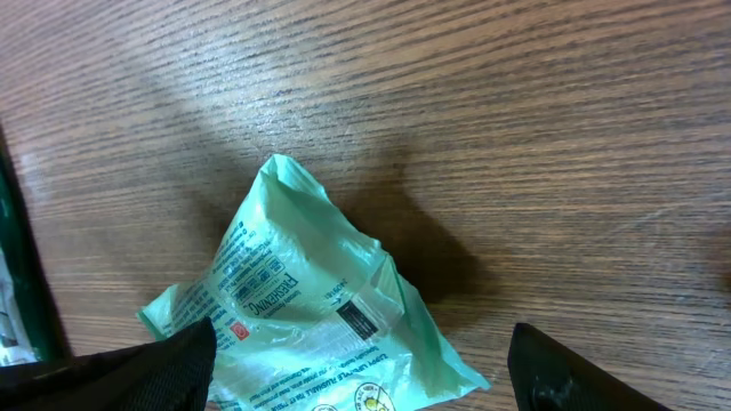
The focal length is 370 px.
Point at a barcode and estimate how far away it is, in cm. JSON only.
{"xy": [348, 312], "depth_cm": 9.4}
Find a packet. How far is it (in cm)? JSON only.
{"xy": [334, 346], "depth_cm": 10.0}
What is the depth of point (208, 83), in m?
0.13
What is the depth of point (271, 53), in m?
0.12
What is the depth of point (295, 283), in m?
0.09
